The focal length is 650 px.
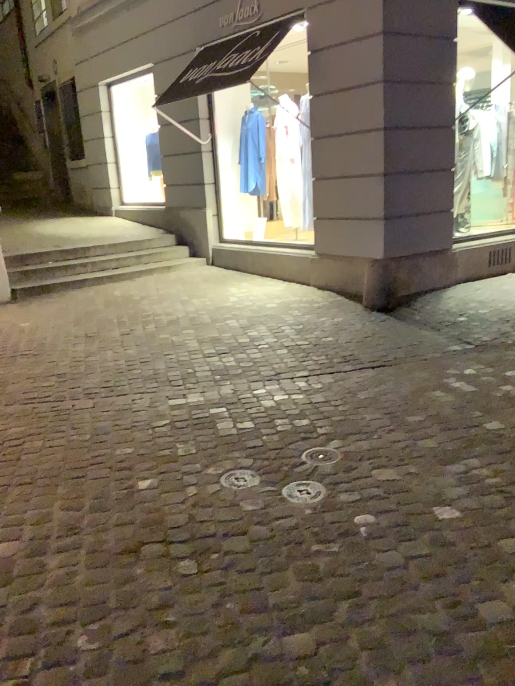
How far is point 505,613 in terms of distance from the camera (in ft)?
6.31

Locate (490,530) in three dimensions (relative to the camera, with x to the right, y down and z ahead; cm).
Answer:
(85, 69, 237)

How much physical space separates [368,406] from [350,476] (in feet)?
3.00

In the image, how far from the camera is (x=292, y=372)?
4.45m

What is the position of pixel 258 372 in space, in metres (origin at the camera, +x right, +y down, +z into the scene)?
(0.01, 0.21, 4.49)

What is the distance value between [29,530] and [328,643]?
129 centimetres

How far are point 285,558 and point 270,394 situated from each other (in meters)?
1.81

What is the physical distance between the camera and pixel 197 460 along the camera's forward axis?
10.0 feet

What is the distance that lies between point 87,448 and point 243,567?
1.37 meters

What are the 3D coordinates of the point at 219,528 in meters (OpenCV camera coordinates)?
(-0.15, 0.71, 2.47)

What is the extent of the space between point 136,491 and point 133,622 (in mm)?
858

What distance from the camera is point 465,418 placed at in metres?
3.42

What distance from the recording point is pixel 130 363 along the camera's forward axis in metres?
4.89

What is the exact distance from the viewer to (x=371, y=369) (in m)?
4.40

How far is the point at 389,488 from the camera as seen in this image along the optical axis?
8.89 ft

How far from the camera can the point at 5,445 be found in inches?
134

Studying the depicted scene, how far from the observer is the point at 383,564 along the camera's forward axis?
7.19 ft
